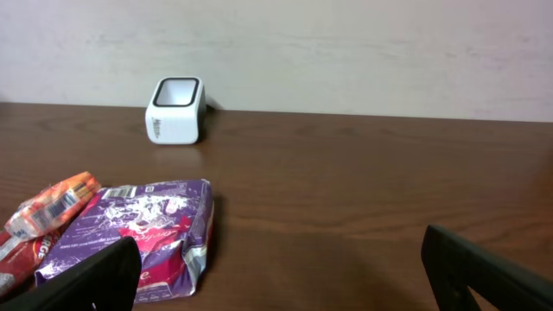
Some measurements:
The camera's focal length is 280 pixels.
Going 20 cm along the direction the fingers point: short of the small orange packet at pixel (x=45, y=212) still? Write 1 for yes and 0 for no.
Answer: 0
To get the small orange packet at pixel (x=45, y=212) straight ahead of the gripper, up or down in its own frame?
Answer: Move down.
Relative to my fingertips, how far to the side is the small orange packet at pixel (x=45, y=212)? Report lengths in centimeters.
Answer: 21.7 cm left, roughly.
